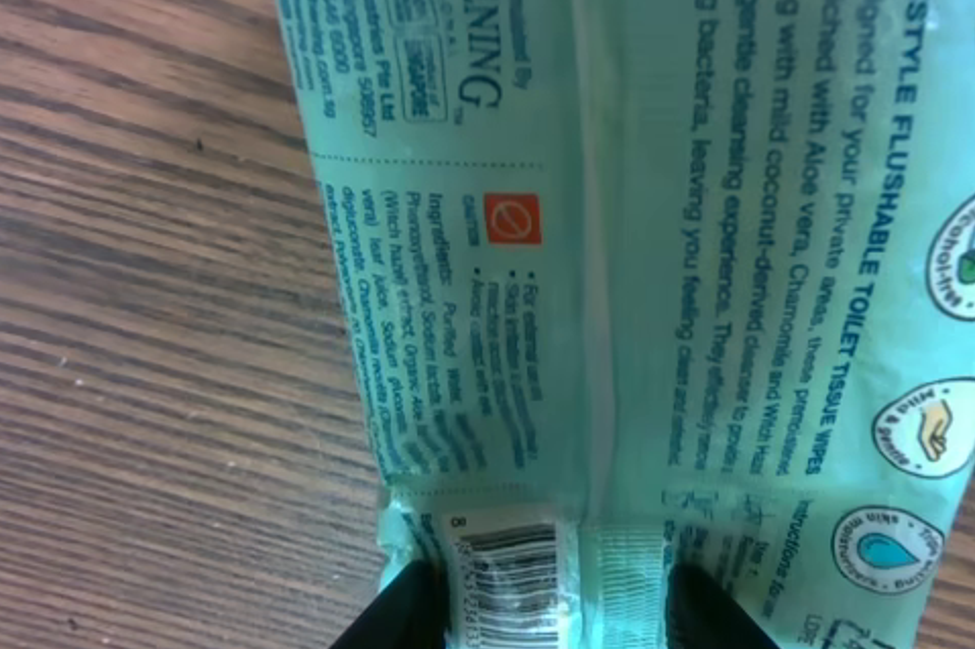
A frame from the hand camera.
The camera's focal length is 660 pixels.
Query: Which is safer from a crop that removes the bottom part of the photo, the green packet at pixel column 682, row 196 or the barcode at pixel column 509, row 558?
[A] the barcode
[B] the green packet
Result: [B] the green packet
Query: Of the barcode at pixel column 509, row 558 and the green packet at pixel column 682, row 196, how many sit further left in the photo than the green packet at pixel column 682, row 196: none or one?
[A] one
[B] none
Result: [A] one
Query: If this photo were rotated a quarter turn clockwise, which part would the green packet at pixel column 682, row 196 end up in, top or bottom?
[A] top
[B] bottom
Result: [B] bottom
